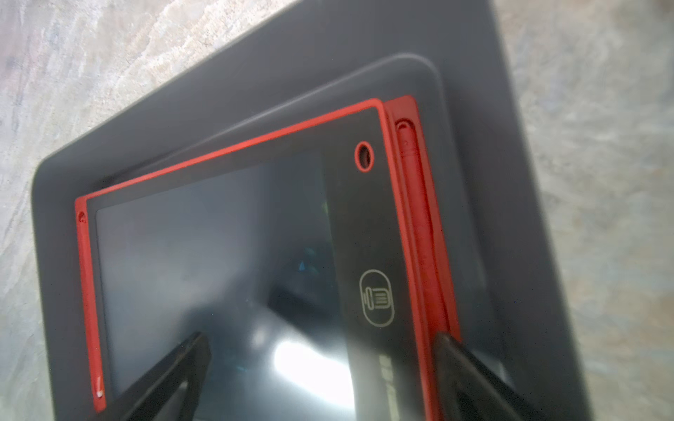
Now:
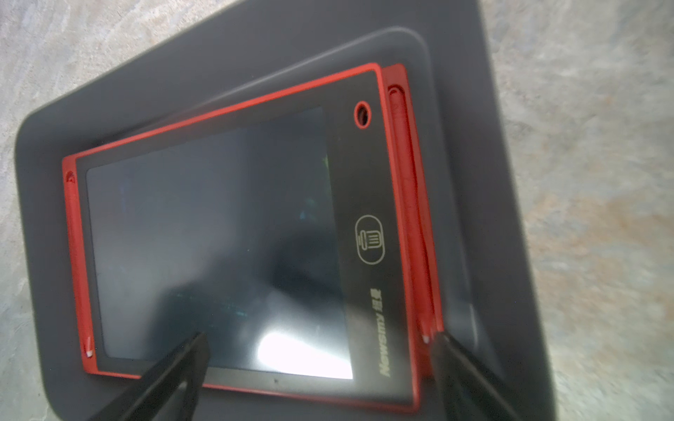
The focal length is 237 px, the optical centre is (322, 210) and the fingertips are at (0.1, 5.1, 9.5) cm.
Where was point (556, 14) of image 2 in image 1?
[589, 67]
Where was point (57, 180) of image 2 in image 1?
[70, 220]
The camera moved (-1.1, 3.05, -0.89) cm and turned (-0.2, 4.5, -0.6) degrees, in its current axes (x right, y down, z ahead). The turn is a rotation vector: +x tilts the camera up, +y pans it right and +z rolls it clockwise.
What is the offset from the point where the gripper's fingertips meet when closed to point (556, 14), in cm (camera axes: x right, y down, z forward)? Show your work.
In image 1: (589, 67)
Lens distortion: small
Corrected for the turn = (589, 67) rotated by (0.2, -4.5, 0.6) degrees = (552, 80)
Disparity in y = 80 - 14 = 66 px
Pixels from centre = 80 - 210 = -130 px
Depth = (focal length × move down - pixels from centre × move ahead) / disparity = (237 × 3.05 - (-130) × (-0.89)) / 66 = (722.85 - 115.7) / 66 = 607.15 / 66 = 9.2 cm
Right of the camera ≈ 9.2 cm
Down from the camera ≈ -7.1 cm
Offset = (right, down, depth) - fingertips = (9.2, -7.1, 9.2) - (0.1, 5.1, 9.5) = (9.1, -12.2, -0.3) cm
If I closed now, would that point be between the fingertips? no
